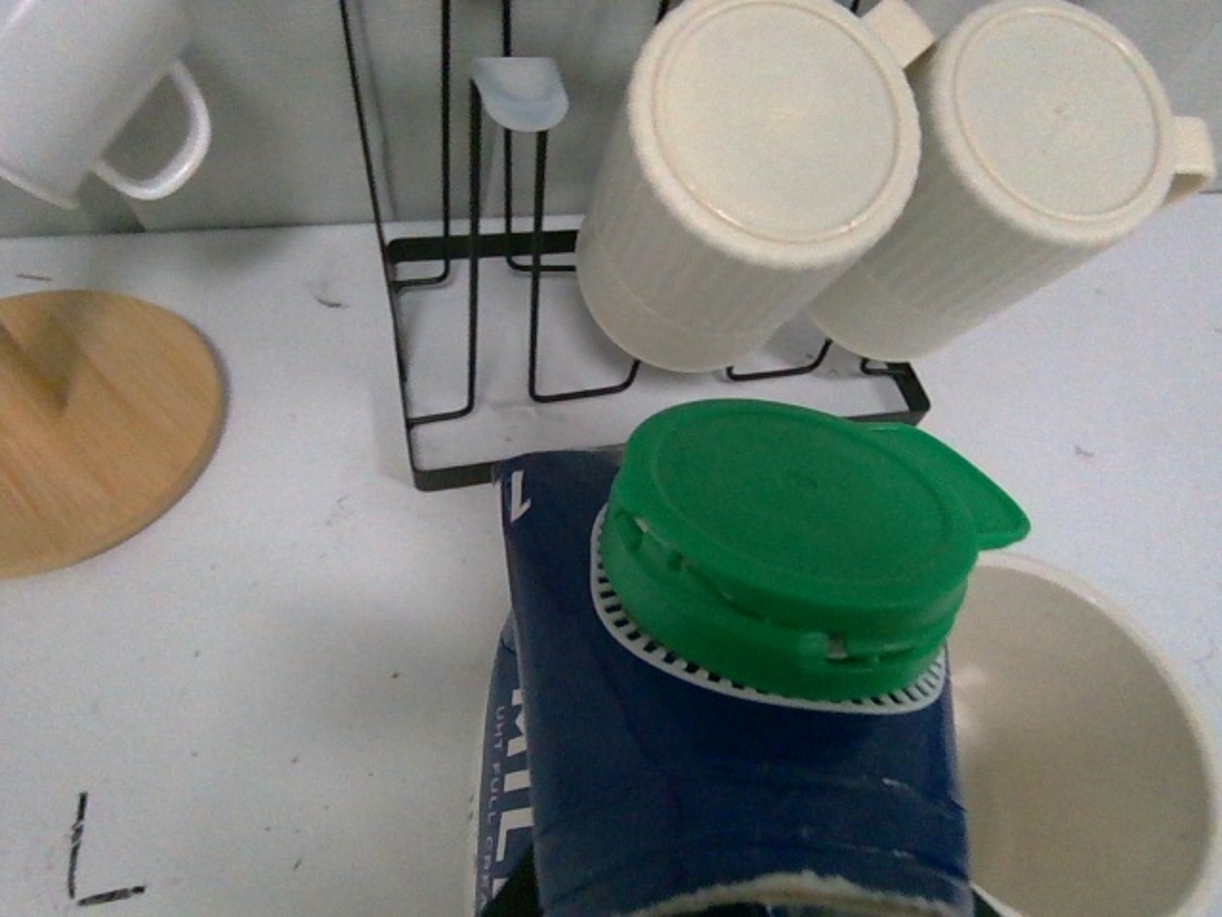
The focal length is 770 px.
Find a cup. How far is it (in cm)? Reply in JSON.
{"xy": [1054, 148], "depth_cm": 19.9}
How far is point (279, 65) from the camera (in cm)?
27.5
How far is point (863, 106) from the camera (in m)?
0.189
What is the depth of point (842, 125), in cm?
18.7
